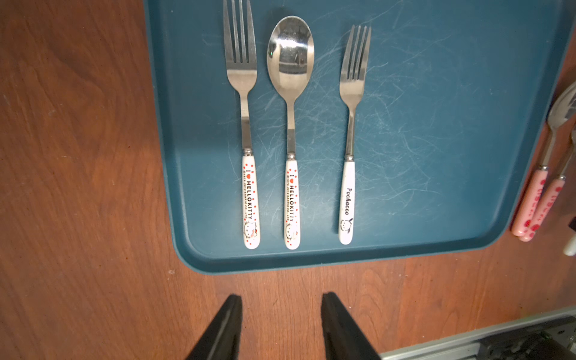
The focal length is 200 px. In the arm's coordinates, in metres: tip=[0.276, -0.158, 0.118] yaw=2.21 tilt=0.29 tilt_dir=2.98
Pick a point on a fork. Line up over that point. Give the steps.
Fork: at (241, 60)
Going straight down, the gripper lands at: (263, 208)
Offset right in the picture ≈ -0.014 m
Offset up in the picture ≈ 0.115 m
Picture right, in the arm's axes = (cos(yaw), sin(yaw)) = (cos(2.21), sin(2.21)) = (-0.597, 0.803)
Picture up, in the arm's axes = (-sin(yaw), cos(yaw)) = (-0.803, -0.597)
Move = offset right × picture right + offset up × picture up = -0.014 × (-0.597, 0.803) + 0.115 × (-0.803, -0.597) = (-0.084, -0.080) m
New position = tip + move = (0.276, -0.158) + (-0.084, -0.080) = (0.192, -0.238) m
Length of the move = √((-0.084)² + (-0.080)²) = 0.116 m
Lined up before moving (within 0.02 m)? 0.116 ≥ 0.02, so no
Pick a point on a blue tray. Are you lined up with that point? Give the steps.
Blue tray: at (466, 60)
Going straight down, the gripper lands at: (263, 208)
Offset right in the picture ≈ 0.197 m
Offset up in the picture ≈ 0.125 m
Picture right, in the arm's axes = (cos(yaw), sin(yaw)) = (cos(2.21), sin(2.21)) = (-0.597, 0.803)
Picture up, in the arm's axes = (-sin(yaw), cos(yaw)) = (-0.803, -0.597)
Move = offset right × picture right + offset up × picture up = 0.197 × (-0.597, 0.803) + 0.125 × (-0.803, -0.597) = (-0.218, 0.084) m
New position = tip + move = (0.276, -0.158) + (-0.218, 0.084) = (0.058, -0.074) m
Length of the move = √((-0.218)² + 0.084²) = 0.234 m
Lined up (within 0.02 m)? 0.234 ≥ 0.02, so no
